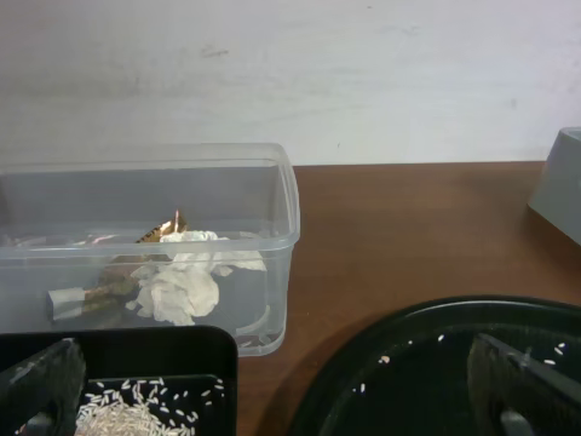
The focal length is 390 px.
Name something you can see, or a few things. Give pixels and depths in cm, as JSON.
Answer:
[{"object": "black rectangular tray", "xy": [133, 351], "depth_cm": 27.4}]

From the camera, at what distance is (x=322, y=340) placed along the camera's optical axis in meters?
0.32

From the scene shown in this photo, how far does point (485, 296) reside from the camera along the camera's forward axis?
0.34m

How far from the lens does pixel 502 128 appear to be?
0.63 metres

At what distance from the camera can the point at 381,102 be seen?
589 mm

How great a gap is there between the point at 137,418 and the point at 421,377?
0.656 ft

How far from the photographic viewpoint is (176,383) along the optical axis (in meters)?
0.28

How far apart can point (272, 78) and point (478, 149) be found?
352 mm

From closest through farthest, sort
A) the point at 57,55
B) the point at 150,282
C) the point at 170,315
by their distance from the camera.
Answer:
the point at 150,282
the point at 170,315
the point at 57,55

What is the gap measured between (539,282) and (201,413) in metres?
0.34

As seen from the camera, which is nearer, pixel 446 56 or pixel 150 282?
pixel 150 282

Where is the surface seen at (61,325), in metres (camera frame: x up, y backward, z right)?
(-0.085, -0.304, -0.182)

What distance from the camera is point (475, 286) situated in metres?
0.38

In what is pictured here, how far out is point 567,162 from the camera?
46.6cm

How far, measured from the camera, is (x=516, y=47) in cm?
56.9

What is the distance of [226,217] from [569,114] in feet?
1.86

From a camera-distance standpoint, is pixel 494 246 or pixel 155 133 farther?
pixel 155 133

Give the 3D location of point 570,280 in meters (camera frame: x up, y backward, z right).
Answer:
(-0.062, -0.395, 0.279)
